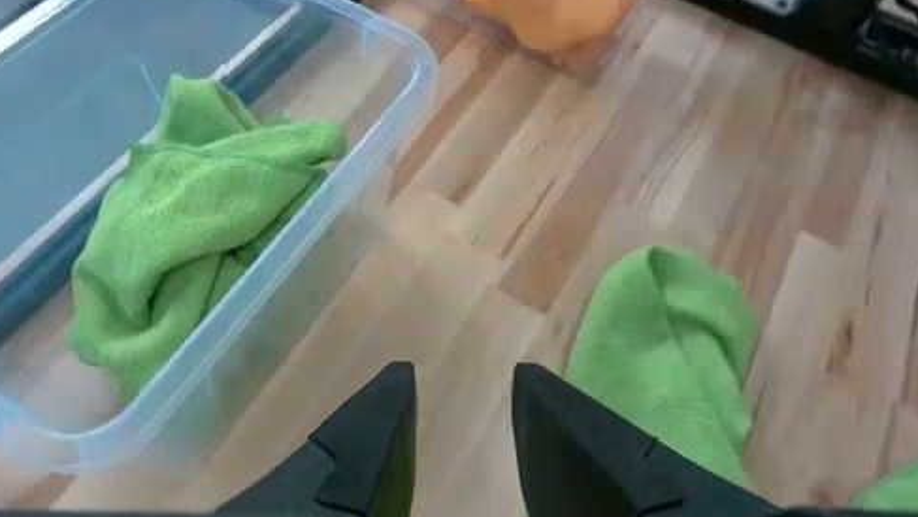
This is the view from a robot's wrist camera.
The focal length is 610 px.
(1) If the hand keeps moving straight where it points, how far until the fingertips are level with the green towel at x=215, y=182? Answer in a sentence.
Solution: The fingertips would draw even with the green towel at x=215, y=182 after a forward move of 20.3 cm.
(2) left or right of the gripper, the green towel at x=215, y=182? Answer in a sentence.
Solution: The green towel at x=215, y=182 lies to the gripper's left.
